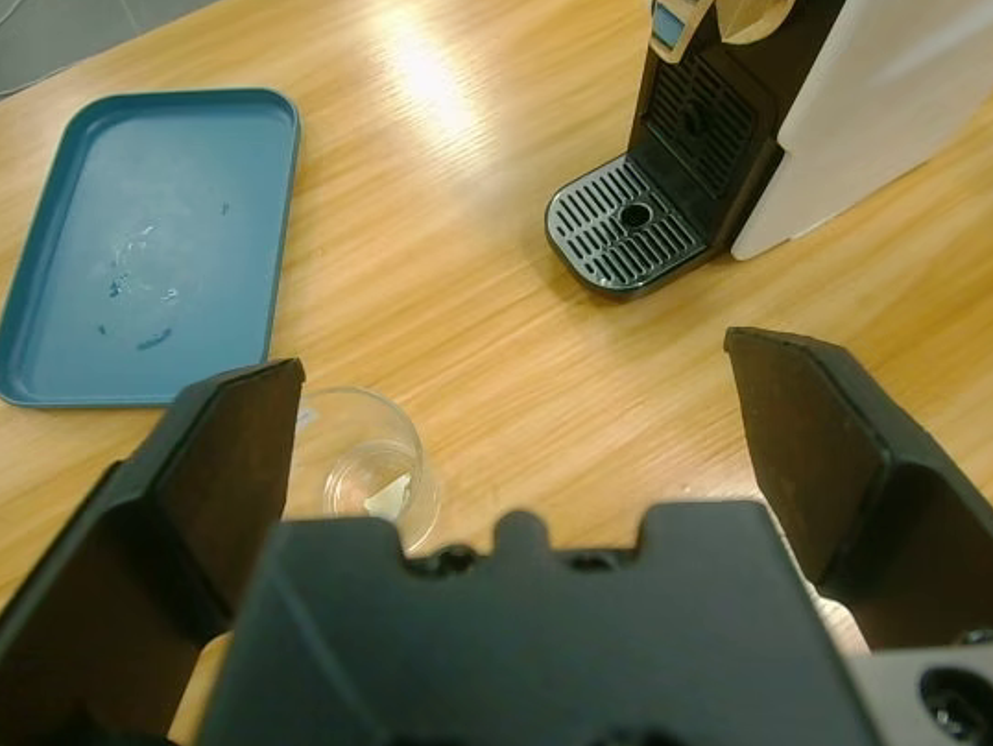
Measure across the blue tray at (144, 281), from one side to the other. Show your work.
Real size ≈ 17.3 cm
Opposite edges: (30, 230), (277, 267)
Size in the image = √((277 - 30)² + (267 - 230)²) = 250 px
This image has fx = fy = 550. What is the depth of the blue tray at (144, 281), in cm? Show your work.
Distance from the camera = focal length · real size / size in the image = 550 · 17.3 / 250 = 38.1 cm
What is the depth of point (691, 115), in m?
0.281
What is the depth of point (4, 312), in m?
0.338
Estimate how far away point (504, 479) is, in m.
0.309
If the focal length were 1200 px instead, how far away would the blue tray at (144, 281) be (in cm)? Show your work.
Distance from the camera = focal length · real size / size in the image = 1200 · 17.3 / 250 = 83.0 cm
